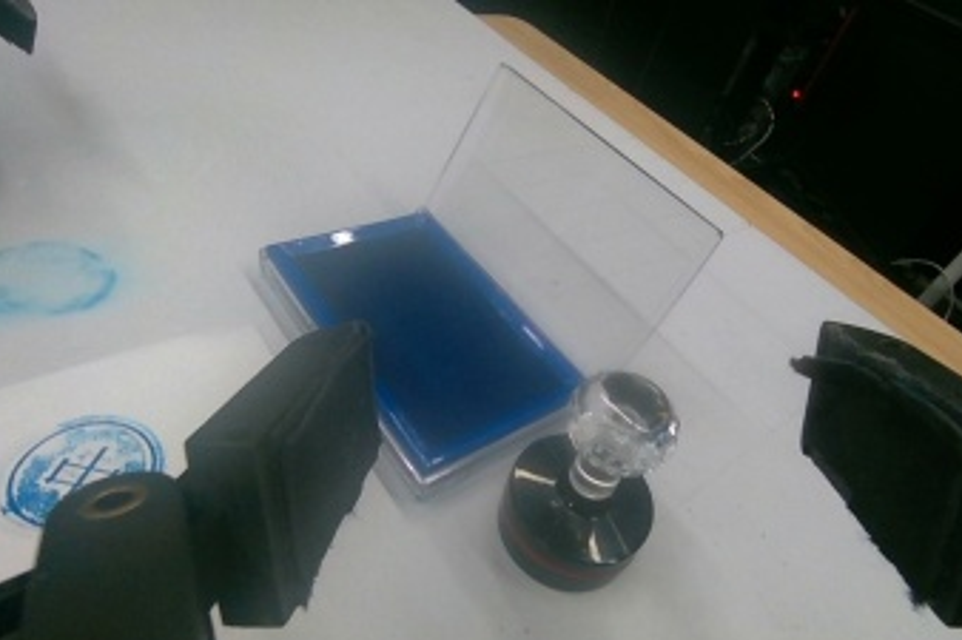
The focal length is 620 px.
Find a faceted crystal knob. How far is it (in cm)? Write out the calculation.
Pixel: (624, 419)
Edges: (570, 436), (675, 436)
Apparent size = 675 − 570 = 105 px
Real size ≈ 3.1 cm
Depth = focal length × real size / apparent size = 620 × 3.1 / 105 = 18.3 cm
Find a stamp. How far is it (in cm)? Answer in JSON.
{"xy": [98, 448], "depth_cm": 20.5}
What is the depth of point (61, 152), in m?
0.303
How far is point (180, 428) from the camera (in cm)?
21.8
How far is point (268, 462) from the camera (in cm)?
6.4
